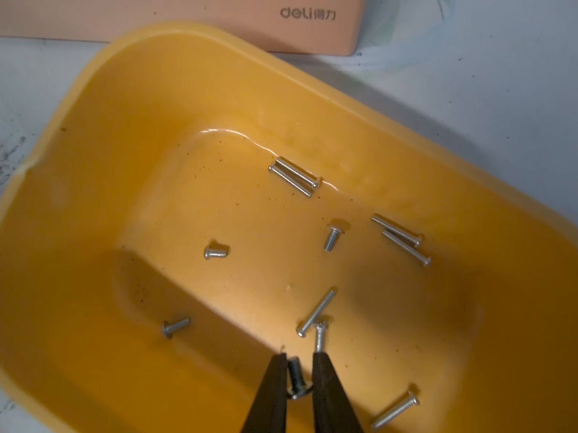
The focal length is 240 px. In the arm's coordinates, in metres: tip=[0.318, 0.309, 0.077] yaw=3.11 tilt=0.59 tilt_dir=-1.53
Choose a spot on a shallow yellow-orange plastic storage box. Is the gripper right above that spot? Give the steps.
Shallow yellow-orange plastic storage box: at (56, 188)
Going straight down, the gripper lands at: (295, 363)
Error right in the image ≈ -0.113 m
Error up in the image ≈ 0.067 m
Image right, in the arm's axes = (cos(yaw), sin(yaw)) = (cos(3.11), sin(3.11)) = (-1.000, 0.032)
Image up, in the arm's axes = (-sin(yaw), cos(yaw)) = (-0.032, -1.000)
Move = error right × image right + error up × image up = -0.113 × (-1.000, 0.032) + 0.067 × (-0.032, -1.000) = (0.111, -0.071) m
New position = tip + move = (0.318, 0.309) + (0.111, -0.071) = (0.429, 0.238) m
Length of the move = √(0.111² + (-0.071)²) = 0.132 m
Lined up (within 0.02 m)? 0.132 ≥ 0.02, so no
